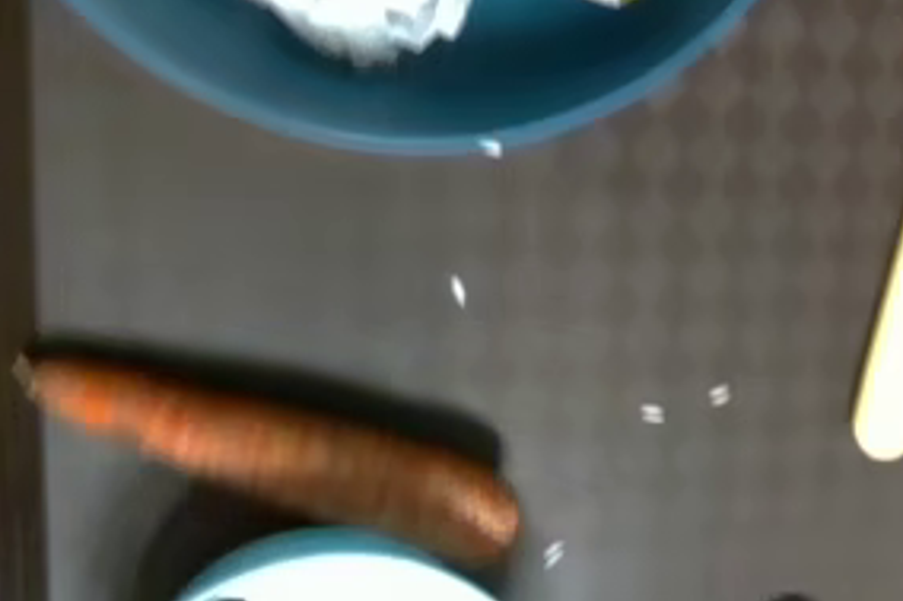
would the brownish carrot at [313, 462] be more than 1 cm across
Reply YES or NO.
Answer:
YES
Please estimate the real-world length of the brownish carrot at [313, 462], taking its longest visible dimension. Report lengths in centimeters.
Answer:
12.9
